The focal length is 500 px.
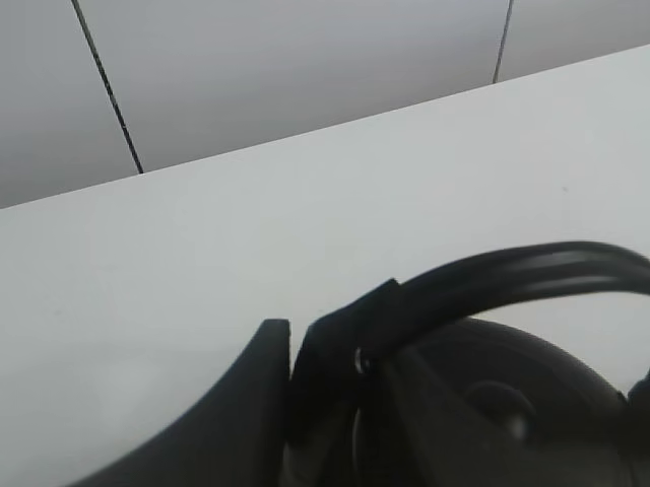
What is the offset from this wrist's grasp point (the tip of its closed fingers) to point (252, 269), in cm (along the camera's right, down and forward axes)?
(-4.8, 0.1, 22.2)

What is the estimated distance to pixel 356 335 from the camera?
0.323 feet

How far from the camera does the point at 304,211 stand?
1.249 feet

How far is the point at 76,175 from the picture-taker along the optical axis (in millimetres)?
457

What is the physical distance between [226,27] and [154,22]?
0.06 m

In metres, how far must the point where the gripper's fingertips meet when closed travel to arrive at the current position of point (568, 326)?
0.23

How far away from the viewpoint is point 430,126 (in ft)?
1.48

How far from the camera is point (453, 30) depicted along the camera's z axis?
495mm

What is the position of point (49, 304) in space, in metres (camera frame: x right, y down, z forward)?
(-0.181, 0.055, 0.334)

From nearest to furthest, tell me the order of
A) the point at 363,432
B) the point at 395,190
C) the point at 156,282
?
the point at 363,432
the point at 156,282
the point at 395,190

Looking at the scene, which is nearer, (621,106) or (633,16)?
(621,106)

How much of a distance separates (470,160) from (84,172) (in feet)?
1.11

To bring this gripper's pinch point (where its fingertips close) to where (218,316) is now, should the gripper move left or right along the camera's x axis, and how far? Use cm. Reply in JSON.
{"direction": "left", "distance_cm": 6.6}

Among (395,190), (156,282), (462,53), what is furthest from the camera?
(462,53)

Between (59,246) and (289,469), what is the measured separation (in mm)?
324

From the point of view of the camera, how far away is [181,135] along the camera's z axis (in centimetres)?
46.7

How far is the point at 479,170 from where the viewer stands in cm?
40.0

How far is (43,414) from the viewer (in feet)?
0.92

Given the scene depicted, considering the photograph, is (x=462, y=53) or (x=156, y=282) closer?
(x=156, y=282)

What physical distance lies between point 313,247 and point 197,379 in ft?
0.39

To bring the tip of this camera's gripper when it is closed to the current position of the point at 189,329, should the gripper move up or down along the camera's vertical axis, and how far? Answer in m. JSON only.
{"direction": "down", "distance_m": 0.035}

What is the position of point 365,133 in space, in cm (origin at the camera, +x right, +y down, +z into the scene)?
(3.8, -7.9, 44.9)

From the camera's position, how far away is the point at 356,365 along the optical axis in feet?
0.32

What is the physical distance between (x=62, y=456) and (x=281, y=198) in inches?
8.58

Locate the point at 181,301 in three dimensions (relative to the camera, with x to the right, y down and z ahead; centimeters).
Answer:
(-9.2, 5.2, 32.8)

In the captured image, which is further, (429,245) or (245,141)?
(245,141)

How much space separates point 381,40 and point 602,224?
25.5cm
